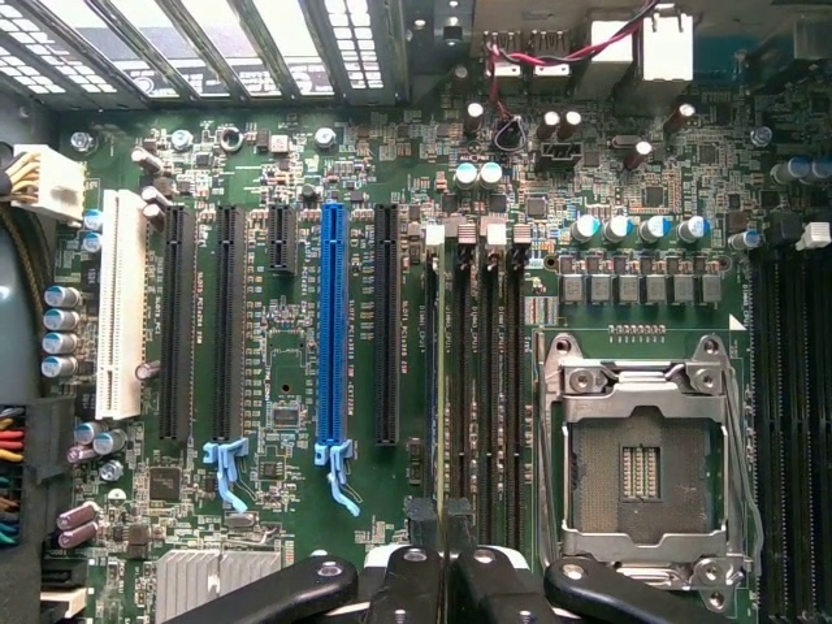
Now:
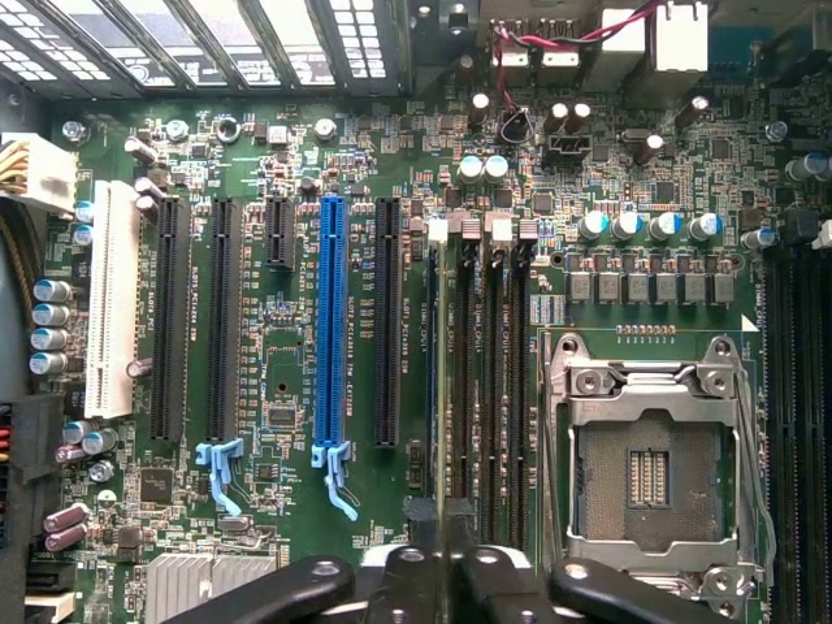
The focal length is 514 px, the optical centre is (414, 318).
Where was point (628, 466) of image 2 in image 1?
[621, 461]
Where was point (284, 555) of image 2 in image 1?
[288, 550]
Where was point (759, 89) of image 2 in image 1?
[745, 95]
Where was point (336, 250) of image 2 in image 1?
[336, 255]
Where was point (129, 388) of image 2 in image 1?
[137, 390]
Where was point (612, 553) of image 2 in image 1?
[606, 545]
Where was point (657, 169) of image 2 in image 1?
[646, 174]
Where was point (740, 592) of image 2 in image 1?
[729, 582]
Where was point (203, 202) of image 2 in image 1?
[207, 209]
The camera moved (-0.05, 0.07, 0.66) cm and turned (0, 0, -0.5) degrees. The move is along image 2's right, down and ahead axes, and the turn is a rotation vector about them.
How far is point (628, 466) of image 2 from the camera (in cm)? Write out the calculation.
Match in image 1: (621, 461)
Lens distortion: small
Without the rotation = (621, 461) rotated by (0, 0, 0.5) degrees = (620, 463)
Shift in x = 620 − 628 = -8 px, too small to triangulate
Depth by eye ≈ 18.5 cm
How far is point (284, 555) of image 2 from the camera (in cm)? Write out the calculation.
Match in image 1: (288, 550)
Lens distortion: small
Without the rotation = (288, 550) rotated by (0, 0, 0.5) degrees = (286, 549)
Shift in y = 549 − 555 = -6 px, too small to triangulate
Depth by eye ≈ 19.0 cm
